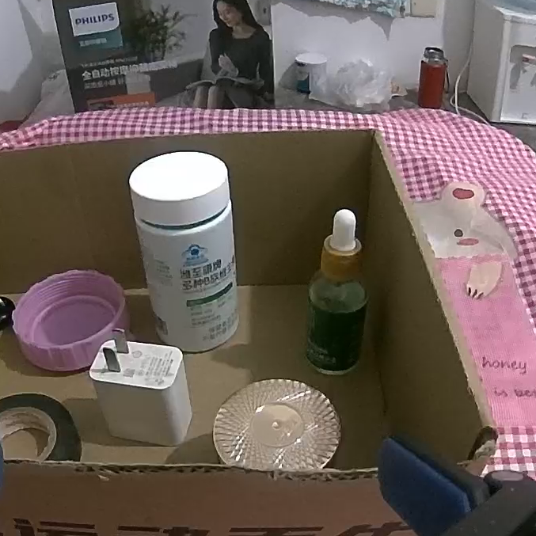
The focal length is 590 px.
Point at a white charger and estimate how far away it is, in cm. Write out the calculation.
Position in the image: (142, 392)
Edge pixels: (94, 388), (189, 397)
Apparent size = sqrt((189 - 94)^2 + (397 - 388)^2) = 95 px
Physical size ≈ 4.8 cm
Distance = focal length * physical size / apparent size = 590 * 4.8 / 95 = 29.8 cm
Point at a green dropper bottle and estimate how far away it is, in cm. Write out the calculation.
Position in the image: (336, 307)
Edge pixels: (308, 290), (366, 292)
Apparent size = sqrt((366 - 308)^2 + (292 - 290)^2) = 58 px
Physical size ≈ 3.1 cm
Distance = focal length * physical size / apparent size = 590 * 3.1 / 58 = 31.5 cm
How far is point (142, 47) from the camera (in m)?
1.014
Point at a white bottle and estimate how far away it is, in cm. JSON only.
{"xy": [186, 248], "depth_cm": 31.0}
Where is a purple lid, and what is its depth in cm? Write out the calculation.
Position in the image: (70, 321)
Edge pixels: (27, 358), (110, 276)
Apparent size = sqrt((110 - 27)^2 + (358 - 276)^2) = 117 px
Physical size ≈ 7.5 cm
Distance = focal length * physical size / apparent size = 590 * 7.5 / 117 = 37.8 cm
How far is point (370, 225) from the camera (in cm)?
34.8
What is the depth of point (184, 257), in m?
0.314
